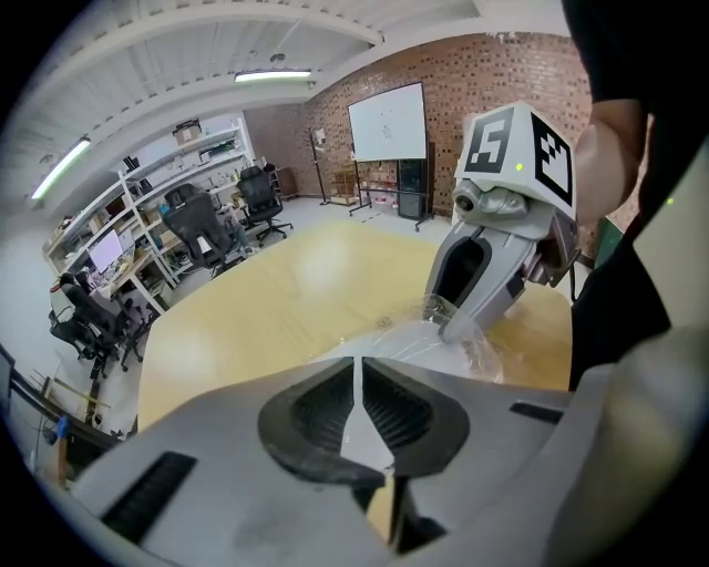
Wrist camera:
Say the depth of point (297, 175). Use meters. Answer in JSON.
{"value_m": 4.266}
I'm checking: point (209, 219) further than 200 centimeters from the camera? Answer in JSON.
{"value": false}
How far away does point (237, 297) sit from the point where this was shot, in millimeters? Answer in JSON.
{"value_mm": 276}
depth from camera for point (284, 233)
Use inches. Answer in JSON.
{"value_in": 93.2}
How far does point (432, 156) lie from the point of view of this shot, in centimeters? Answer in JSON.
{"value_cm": 183.0}
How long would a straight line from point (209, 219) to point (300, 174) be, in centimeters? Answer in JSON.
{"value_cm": 376.8}
